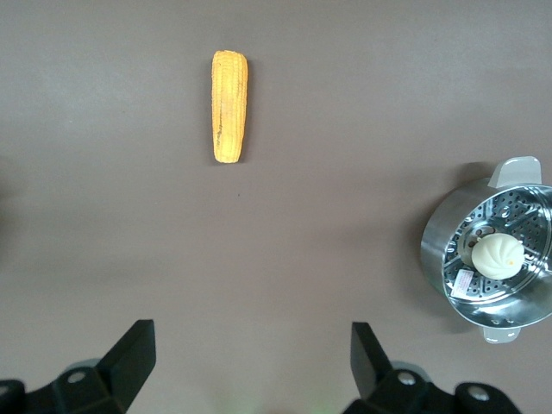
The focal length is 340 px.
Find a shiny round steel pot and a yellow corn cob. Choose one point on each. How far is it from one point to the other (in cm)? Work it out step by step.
Shiny round steel pot: pixel (509, 203), depth ≈ 55.5 cm
Yellow corn cob: pixel (228, 72), depth ≈ 44.8 cm
Difference in the image plane ≈ 48.6 cm
Depth difference = 55.5 - 44.8 = 10.7 cm
Distance = sqrt(difference in the image plane^2 + depth difference^2) = sqrt(48.6^2 + 10.7^2) = 49.8 cm
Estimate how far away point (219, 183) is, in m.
0.537
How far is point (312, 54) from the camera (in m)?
0.492
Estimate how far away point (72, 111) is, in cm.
49.8
